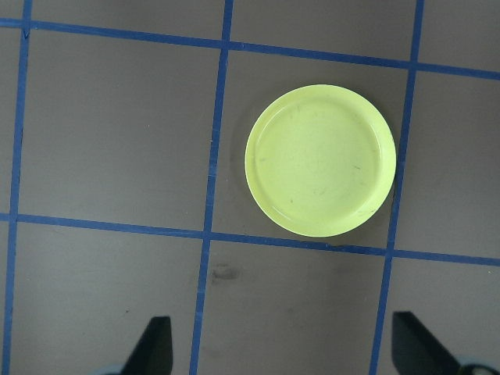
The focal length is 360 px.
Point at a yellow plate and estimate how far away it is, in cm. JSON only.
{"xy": [320, 155], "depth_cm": 45.4}
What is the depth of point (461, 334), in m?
0.483
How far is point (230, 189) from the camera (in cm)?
45.8
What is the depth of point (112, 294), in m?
0.465
